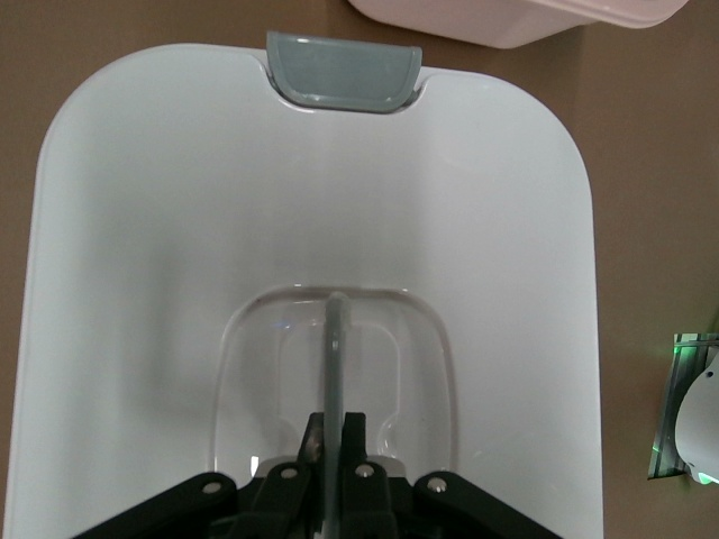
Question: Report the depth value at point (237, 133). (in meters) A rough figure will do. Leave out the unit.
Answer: 0.18

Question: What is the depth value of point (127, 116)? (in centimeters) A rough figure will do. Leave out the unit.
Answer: 17

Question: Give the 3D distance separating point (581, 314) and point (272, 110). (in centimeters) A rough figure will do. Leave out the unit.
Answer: 16

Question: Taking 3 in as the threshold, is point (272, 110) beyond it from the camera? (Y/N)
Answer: Y

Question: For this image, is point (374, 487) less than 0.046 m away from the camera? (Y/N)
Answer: N

